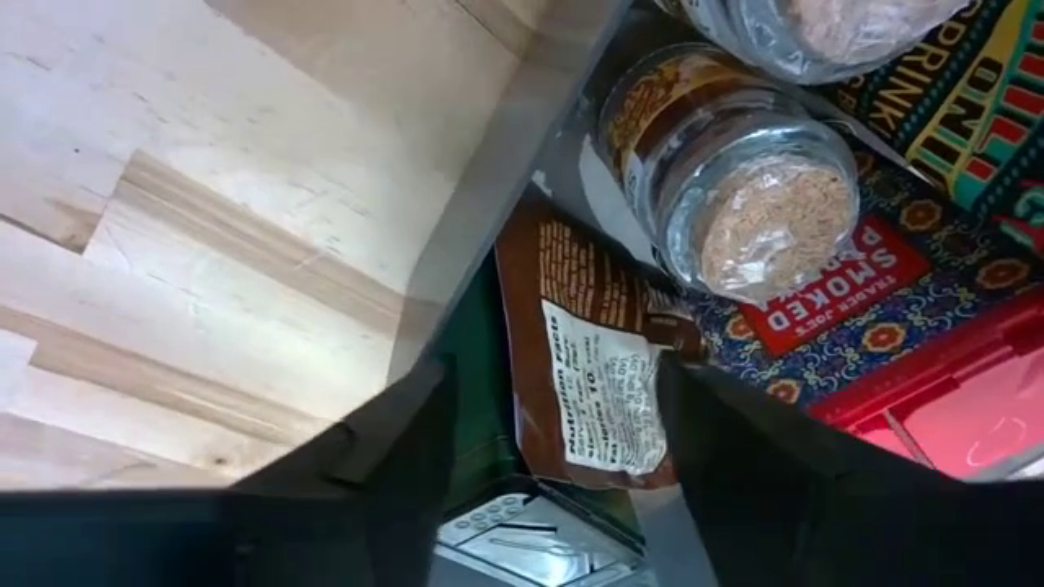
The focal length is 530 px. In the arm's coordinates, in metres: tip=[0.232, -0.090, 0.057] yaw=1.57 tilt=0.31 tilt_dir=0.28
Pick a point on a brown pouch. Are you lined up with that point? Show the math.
Brown pouch: at (596, 320)
Going straight down, the gripper lands at: (551, 295)
Gap right in the image: about 0.014 m
Gap up in the image: about -0.014 m
Image right, in the arm's axes = (cos(yaw), sin(yaw)) = (cos(1.57), sin(1.57)) = (0.001, 1.000)
Image up, in the arm's axes = (-sin(yaw), cos(yaw)) = (-1.000, 0.001)
Move = gap right * image right + gap up * image up = 0.014 * (0.001, 1.000) + (-0.014) * (-1.000, 0.001) = (0.014, 0.014) m
Target = tip + move = (0.232, -0.090) + (0.014, 0.014) = (0.246, -0.076) m
Length of the move = sqrt(0.014^2 + 0.014^2) = 0.01980 m
Lined up (within 0.02 m)? 0.01980 < 0.02, so yes
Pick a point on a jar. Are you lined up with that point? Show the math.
Jar: at (734, 172)
Going straight down, the gripper lands at: (551, 295)
Gap right in the image: about 0.027 m
Gap up in the image: about 0.042 m
Image right, in the arm's axes = (cos(yaw), sin(yaw)) = (cos(1.57), sin(1.57)) = (0.001, 1.000)
Image up, in the arm's axes = (-sin(yaw), cos(yaw)) = (-1.000, 0.001)
Move = gap right * image right + gap up * image up = 0.027 * (0.001, 1.000) + 0.042 * (-1.000, 0.001) = (-0.042, 0.027) m
Target = tip + move = (0.232, -0.090) + (-0.042, 0.027) = (0.190, -0.063) m
Length of the move = sqrt((-0.042)^2 + 0.027^2) = 0.050 m
Lined up (within 0.02 m)? 0.050 >= 0.02, so no
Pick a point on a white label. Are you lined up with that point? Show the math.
White label: at (604, 357)
Going straight down, the gripper lands at: (551, 295)
Gap right in the image: about 0.014 m
Gap up in the image: about -0.020 m
Image right, in the arm's axes = (cos(yaw), sin(yaw)) = (cos(1.57), sin(1.57)) = (0.001, 1.000)
Image up, in the arm's axes = (-sin(yaw), cos(yaw)) = (-1.000, 0.001)
Move = gap right * image right + gap up * image up = 0.014 * (0.001, 1.000) + (-0.020) * (-1.000, 0.001) = (0.020, 0.014) m
Target = tip + move = (0.232, -0.090) + (0.020, 0.014) = (0.252, -0.076) m
Length of the move = sqrt(0.020^2 + 0.014^2) = 0.024 m
Lined up (within 0.02 m)? 0.024 >= 0.02, so no
